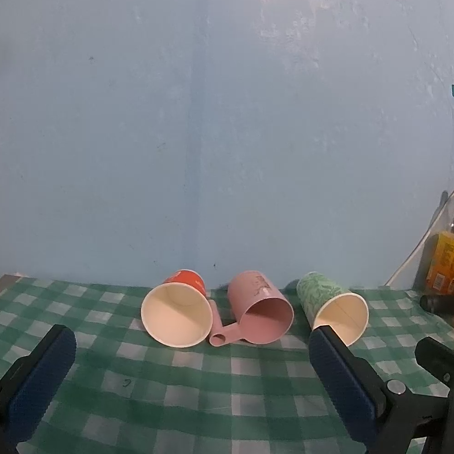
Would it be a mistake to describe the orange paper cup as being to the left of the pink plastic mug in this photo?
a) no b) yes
a
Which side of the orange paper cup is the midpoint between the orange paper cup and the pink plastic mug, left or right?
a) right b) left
a
